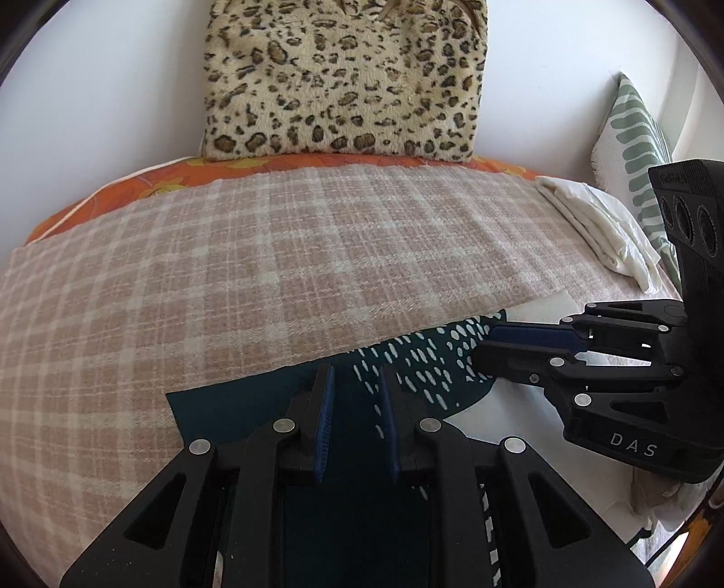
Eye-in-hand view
<question>Determine the additional camera distance of the point at (x=219, y=200) over the point at (x=347, y=369). I need it in cm.</question>
<answer>9.3 cm</answer>
<question>So how far away from us is the point at (x=274, y=162) in this picture, in cm?</question>
<answer>27.3 cm</answer>
<question>So is the point at (x=432, y=329) further from the camera than 22 cm, would you say? Answer yes or no.</question>
<answer>No</answer>
<question>Find out if the point at (x=388, y=334) is farther than 20 cm from the camera
Answer yes or no.</question>
<answer>No</answer>
<question>What distance is the point at (x=442, y=123) from the camera at, in cm?</question>
<answer>30.0 cm</answer>
<question>How much is the distance from the point at (x=347, y=369) to the point at (x=432, y=329), in cm?</question>
<answer>4.9 cm</answer>
